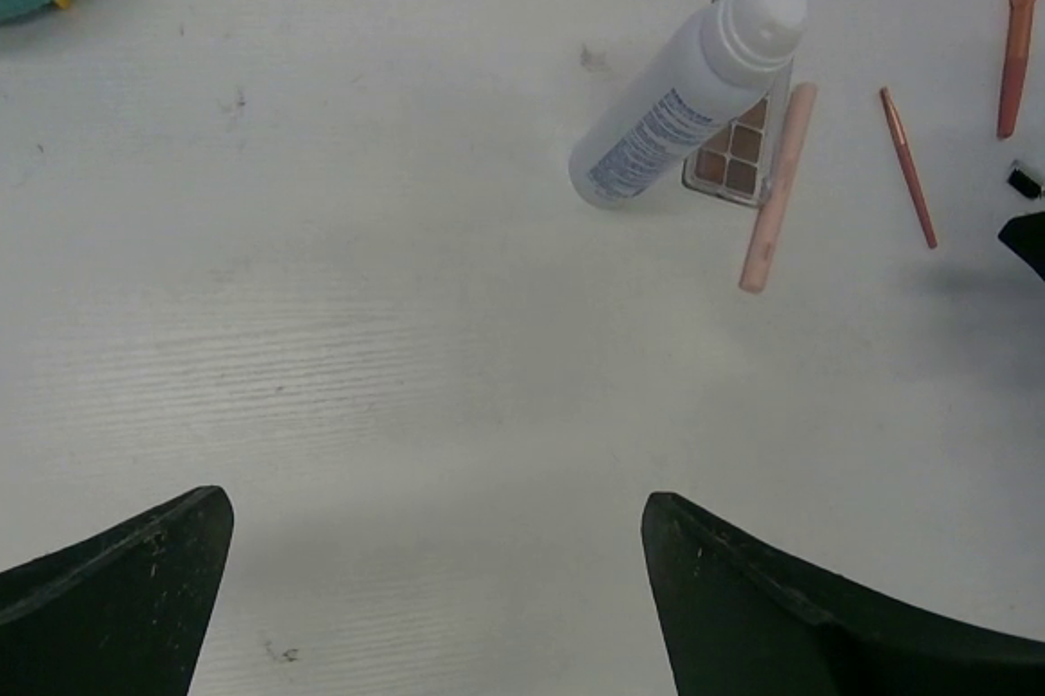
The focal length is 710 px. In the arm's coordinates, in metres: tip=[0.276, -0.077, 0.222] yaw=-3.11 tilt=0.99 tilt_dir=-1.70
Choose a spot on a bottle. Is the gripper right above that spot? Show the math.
Bottle: pixel (723, 60)
Spot straight below the gripper: (353, 490)
Gap right in the image: about 0.120 m
Gap up in the image: about 0.158 m
Image right, in the arm's axes = (cos(yaw), sin(yaw)) = (cos(-3.11), sin(-3.11)) = (-1.000, -0.032)
Image up, in the arm's axes = (-sin(yaw), cos(yaw)) = (0.032, -1.000)
Move = gap right * image right + gap up * image up = 0.120 * (-1.000, -0.032) + 0.158 * (0.032, -1.000) = (-0.115, -0.162) m
Target = tip + move = (0.276, -0.077) + (-0.115, -0.162) = (0.161, -0.239) m
Length of the move = sqrt((-0.115)^2 + (-0.162)^2) = 0.199 m
Lined up (within 0.02 m)? 0.199 >= 0.02, so no
